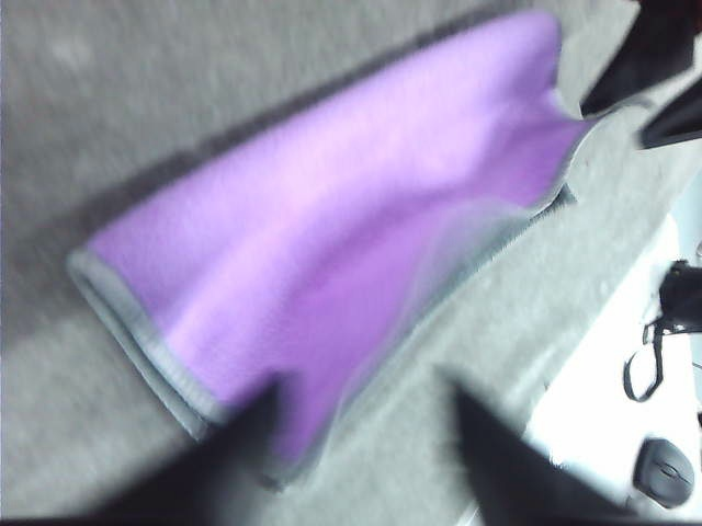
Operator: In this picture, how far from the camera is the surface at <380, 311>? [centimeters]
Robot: ~21.1 cm
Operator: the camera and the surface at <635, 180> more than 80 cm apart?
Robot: No
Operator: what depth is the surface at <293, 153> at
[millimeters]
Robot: ~178 mm
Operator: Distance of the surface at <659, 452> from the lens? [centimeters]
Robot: ~48.9 cm
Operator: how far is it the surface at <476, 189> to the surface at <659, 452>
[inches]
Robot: ~15.6 in
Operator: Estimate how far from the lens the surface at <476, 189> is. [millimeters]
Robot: ~257 mm
